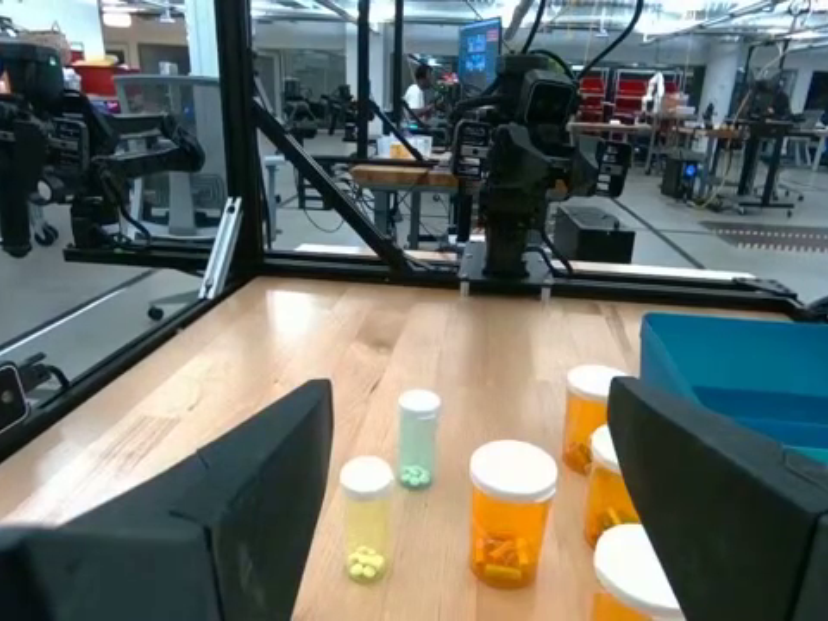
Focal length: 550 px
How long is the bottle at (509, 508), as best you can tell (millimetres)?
76 millimetres
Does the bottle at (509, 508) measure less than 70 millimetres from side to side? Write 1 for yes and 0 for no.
1
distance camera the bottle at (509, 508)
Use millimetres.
268 millimetres
